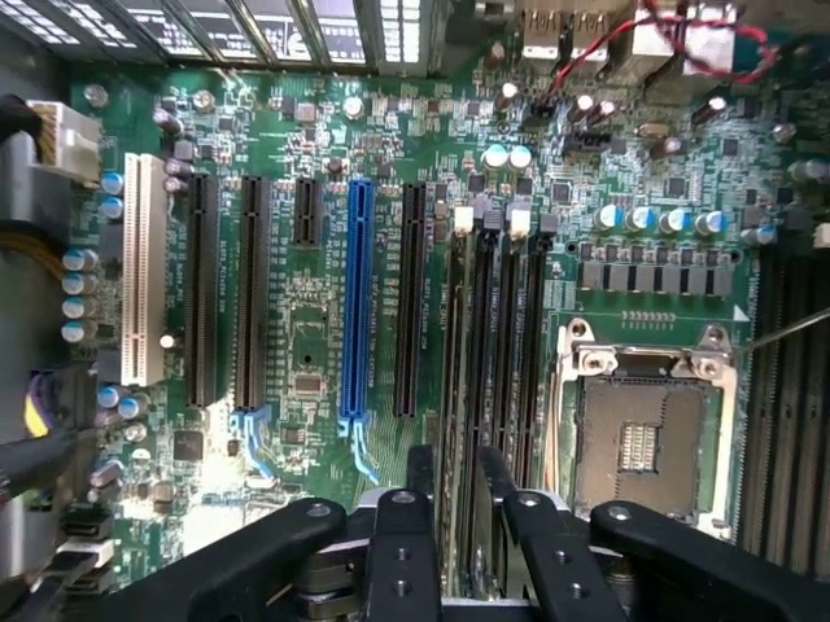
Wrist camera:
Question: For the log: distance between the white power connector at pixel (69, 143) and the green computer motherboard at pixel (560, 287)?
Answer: About 18.6 cm.

